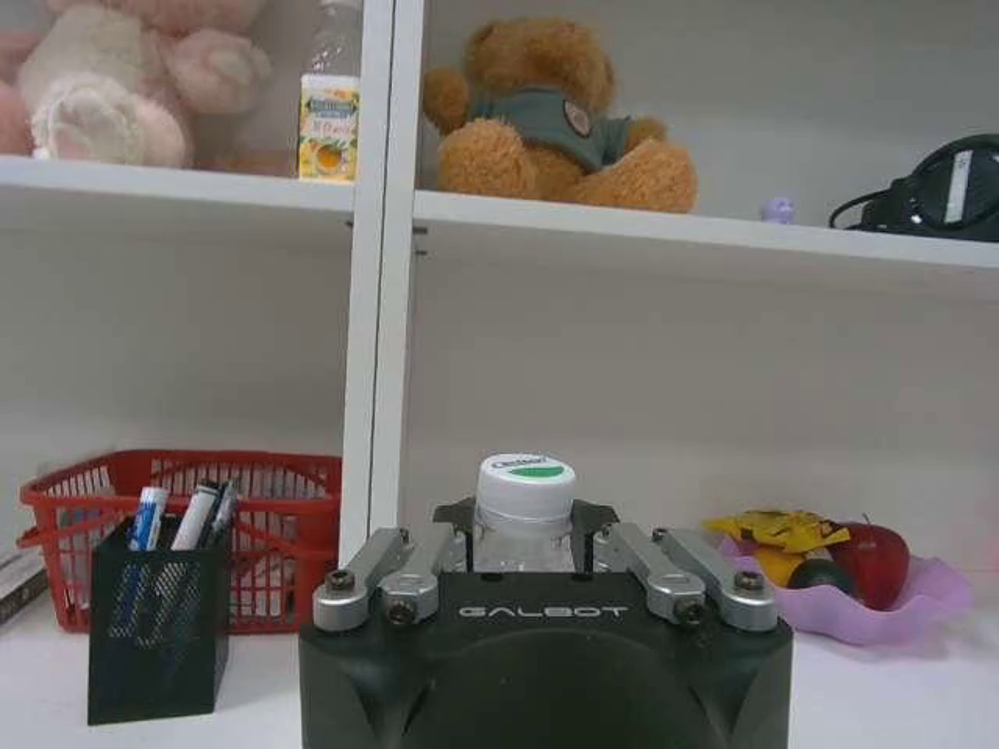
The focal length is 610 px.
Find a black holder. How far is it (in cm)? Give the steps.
Position in the image: (158, 601)
Endpoints: (156, 717), (162, 552)
Size in pixels = sqrt((162 - 156)**2 + (717 - 552)**2) = 165 px
Actual size ~ 10.6 cm
Depth = focal length * actual size / size in pixels = 610 * 10.6 / 165 = 39.2 cm
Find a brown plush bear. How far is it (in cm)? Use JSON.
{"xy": [539, 120], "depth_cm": 51.5}
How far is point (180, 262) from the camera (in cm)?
61.2
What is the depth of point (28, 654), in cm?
44.2
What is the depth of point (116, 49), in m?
0.474
